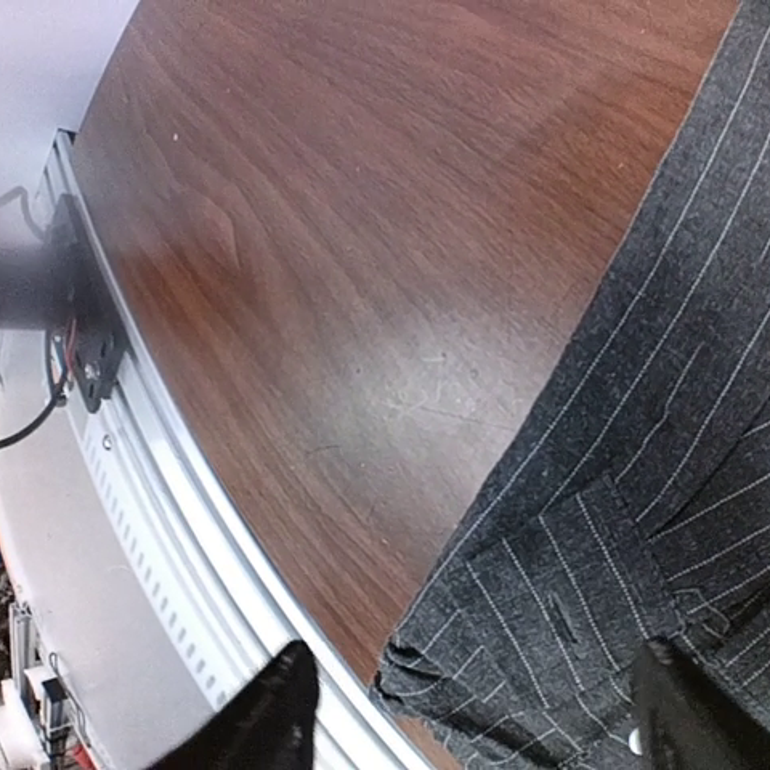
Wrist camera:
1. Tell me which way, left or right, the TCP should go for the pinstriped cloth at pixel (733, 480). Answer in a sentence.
Measured against the claw, the pinstriped cloth at pixel (733, 480) lies right.
